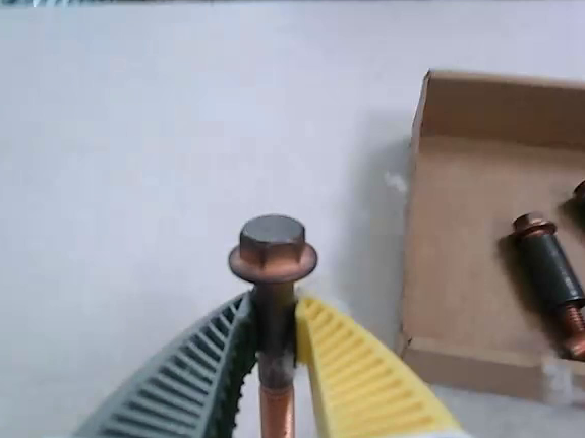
Any idea how far point <186, 301> is from the copper-coloured bolt seen at <274, 264>? I need it in centimetres. Format: JSON

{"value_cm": 14.2}

how far between point <224, 207> and point <460, 206>
I need it in centimetres. Format: JSON

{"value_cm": 13.8}

Tell me if point <7, 26> is beyond 60 centimetres from the camera. Format: JSON

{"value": false}

Is it the case that point <327, 71> is closer to the camera than the copper-coloured bolt seen at <274, 264>? Format: JSON

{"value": false}

How far is point <224, 207> from me, looking through this camera? I need it in centimetres. Format: JSON

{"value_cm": 27.6}

Which of point <186, 301> and point <406, 126> is at the front, depth-wise? Format: JSON

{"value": "point <186, 301>"}

I'd like the distance from the camera to point <460, 206>. I need it in centimetres. Format: JSON

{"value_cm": 26.6}

Camera distance of point <462, 82>? I need it in centimetres. Format: JSON

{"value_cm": 25.8}

